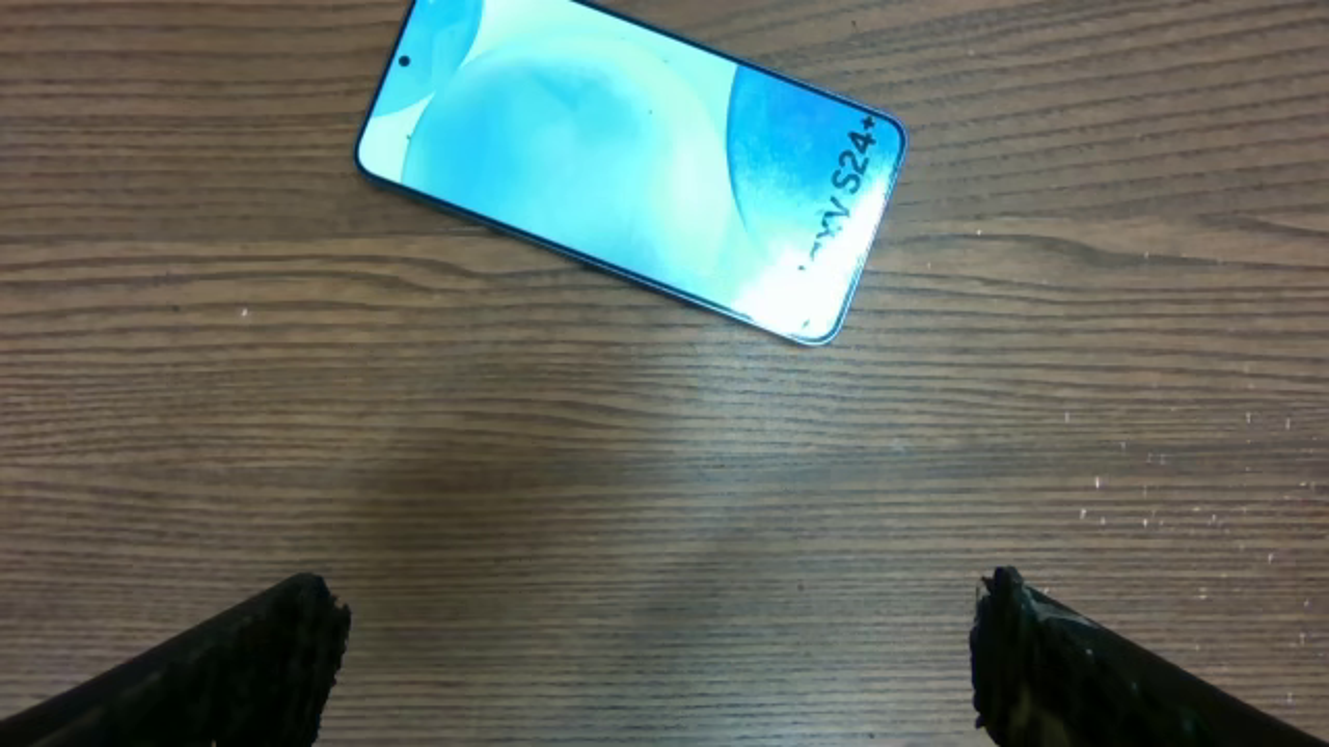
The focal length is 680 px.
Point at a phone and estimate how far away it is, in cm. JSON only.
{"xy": [638, 152], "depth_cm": 20.4}
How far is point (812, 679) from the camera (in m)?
0.21
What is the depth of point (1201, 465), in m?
0.21
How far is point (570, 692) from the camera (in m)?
0.21
